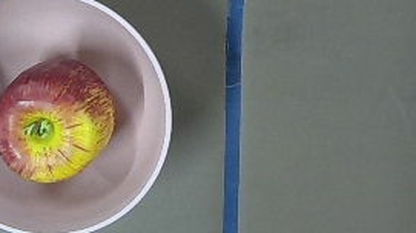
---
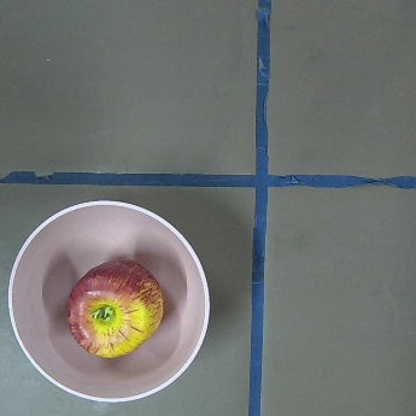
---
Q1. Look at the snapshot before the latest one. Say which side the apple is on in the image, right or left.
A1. left

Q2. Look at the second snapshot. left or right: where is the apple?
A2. left

